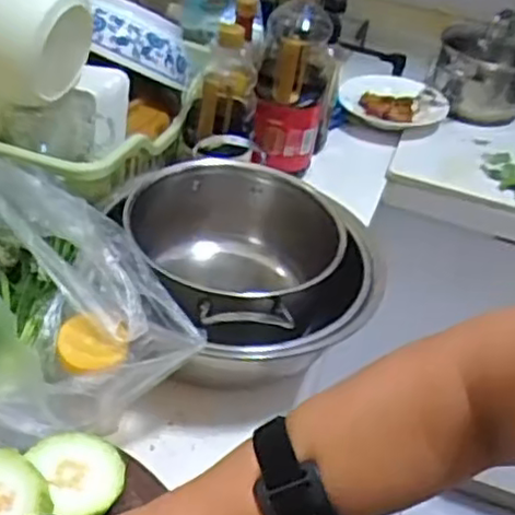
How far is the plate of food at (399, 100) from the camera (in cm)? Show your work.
Opposite edges: (337, 98), (449, 109)
Physical size ≈ 20.9 cm
Apparent size = √((449 − 337)² + (109 − 98)²) = 113 px
Focal length ≈ 720 px
Distance from the camera = focal length × physical size ÷ apparent size = 720 × 20.9 ÷ 113 = 133.2 cm
